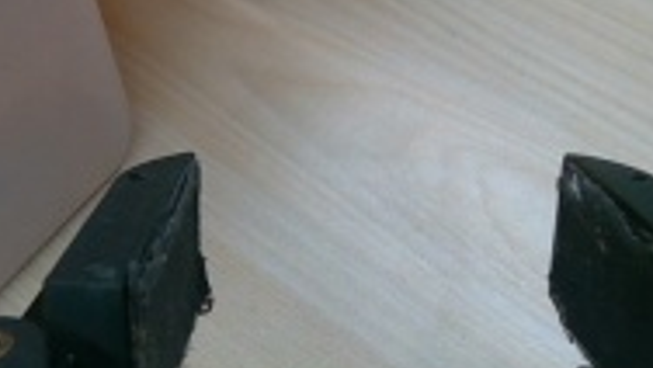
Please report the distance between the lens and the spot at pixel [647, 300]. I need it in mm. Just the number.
80
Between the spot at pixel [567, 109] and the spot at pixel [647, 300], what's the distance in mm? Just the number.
188
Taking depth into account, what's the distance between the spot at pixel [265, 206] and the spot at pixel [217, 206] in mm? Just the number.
15
